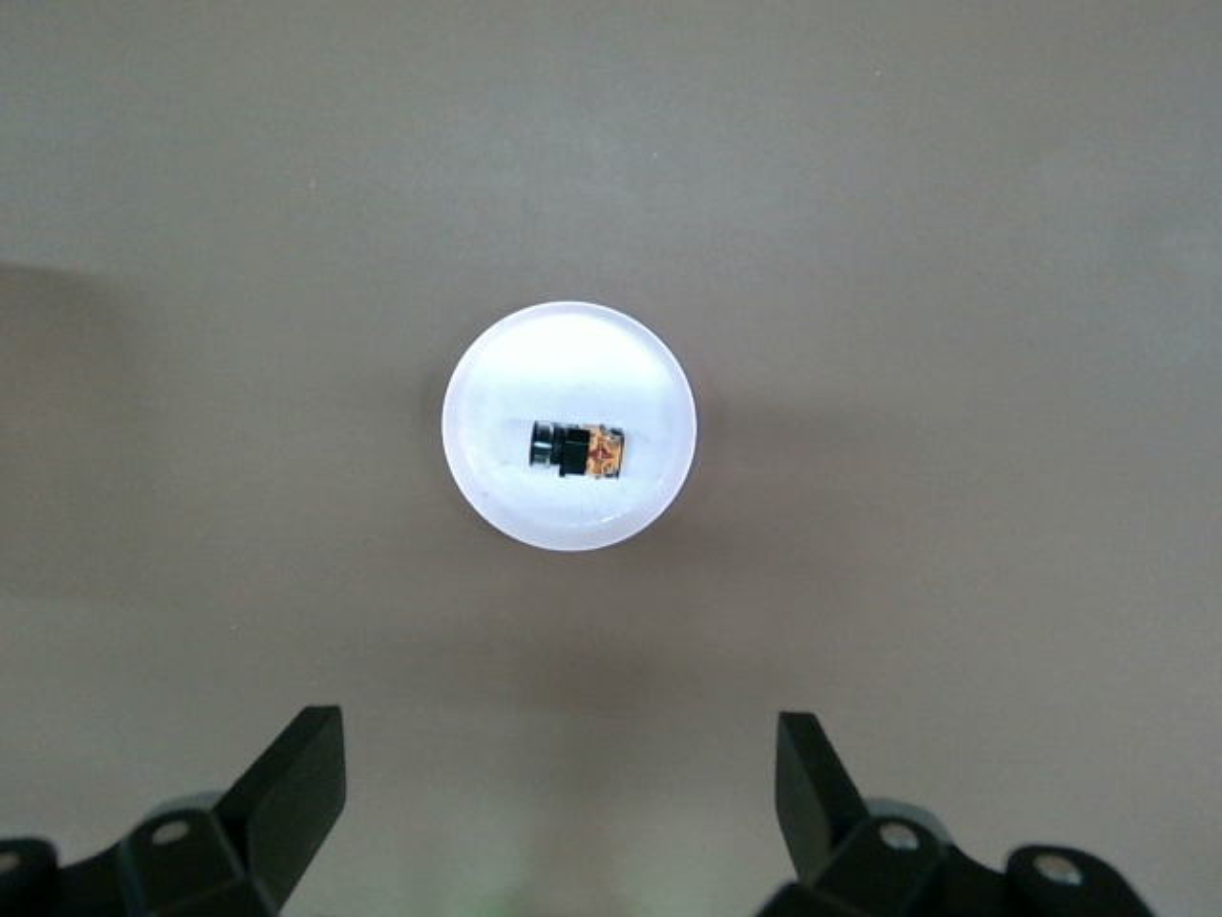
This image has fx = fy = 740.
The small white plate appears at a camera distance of fifty-six centimetres.
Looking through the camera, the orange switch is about fifty-three centimetres away.
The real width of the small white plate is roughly nineteen centimetres.
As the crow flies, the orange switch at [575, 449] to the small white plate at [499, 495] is eight centimetres.
